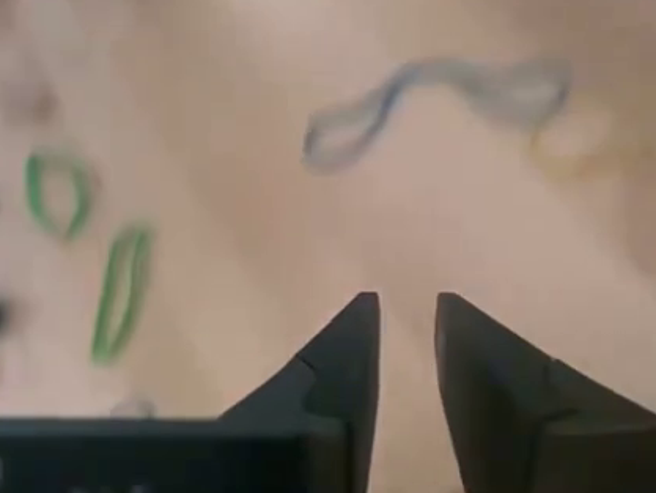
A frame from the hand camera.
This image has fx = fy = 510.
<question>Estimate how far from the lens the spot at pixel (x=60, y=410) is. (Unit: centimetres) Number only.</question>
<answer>29.8</answer>
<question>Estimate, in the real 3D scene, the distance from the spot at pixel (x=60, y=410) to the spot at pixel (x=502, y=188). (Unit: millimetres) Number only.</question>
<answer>269</answer>
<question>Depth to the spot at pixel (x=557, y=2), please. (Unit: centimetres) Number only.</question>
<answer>25.5</answer>
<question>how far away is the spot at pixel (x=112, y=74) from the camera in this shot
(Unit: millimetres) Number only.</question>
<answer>366</answer>
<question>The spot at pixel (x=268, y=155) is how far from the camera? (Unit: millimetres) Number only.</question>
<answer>295</answer>
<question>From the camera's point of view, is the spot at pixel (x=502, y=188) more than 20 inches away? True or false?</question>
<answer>False</answer>
